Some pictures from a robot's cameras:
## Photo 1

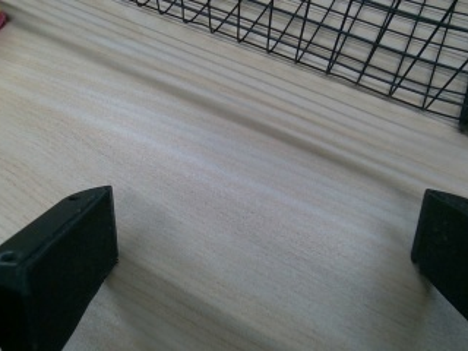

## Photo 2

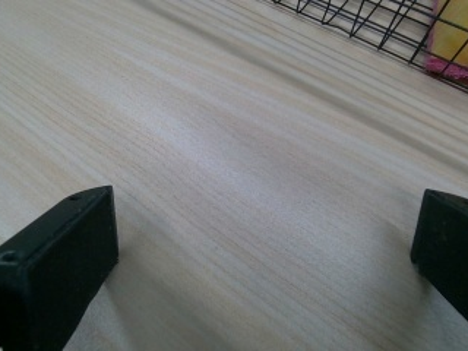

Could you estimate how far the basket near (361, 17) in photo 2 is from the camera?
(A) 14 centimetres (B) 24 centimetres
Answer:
(A) 14 centimetres
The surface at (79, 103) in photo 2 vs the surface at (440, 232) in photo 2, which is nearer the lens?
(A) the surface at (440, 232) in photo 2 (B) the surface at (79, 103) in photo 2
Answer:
(A) the surface at (440, 232) in photo 2
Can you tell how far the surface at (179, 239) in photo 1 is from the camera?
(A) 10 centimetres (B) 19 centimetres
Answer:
(A) 10 centimetres
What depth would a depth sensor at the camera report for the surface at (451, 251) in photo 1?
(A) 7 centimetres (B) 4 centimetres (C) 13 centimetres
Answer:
(A) 7 centimetres
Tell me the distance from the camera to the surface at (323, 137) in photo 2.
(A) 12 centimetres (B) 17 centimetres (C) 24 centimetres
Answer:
(A) 12 centimetres
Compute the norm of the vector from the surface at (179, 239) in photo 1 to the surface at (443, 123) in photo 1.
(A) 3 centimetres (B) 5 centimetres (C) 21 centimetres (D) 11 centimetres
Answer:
(D) 11 centimetres
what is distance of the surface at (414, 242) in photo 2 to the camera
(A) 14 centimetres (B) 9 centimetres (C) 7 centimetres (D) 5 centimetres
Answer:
(B) 9 centimetres
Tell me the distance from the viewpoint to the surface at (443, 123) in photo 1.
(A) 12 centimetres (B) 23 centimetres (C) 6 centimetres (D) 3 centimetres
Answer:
(A) 12 centimetres
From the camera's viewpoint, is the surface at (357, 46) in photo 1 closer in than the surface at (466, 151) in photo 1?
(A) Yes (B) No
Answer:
(B) No
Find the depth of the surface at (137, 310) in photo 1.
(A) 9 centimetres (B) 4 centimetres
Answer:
(A) 9 centimetres
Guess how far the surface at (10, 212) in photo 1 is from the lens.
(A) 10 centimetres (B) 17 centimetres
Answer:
(A) 10 centimetres
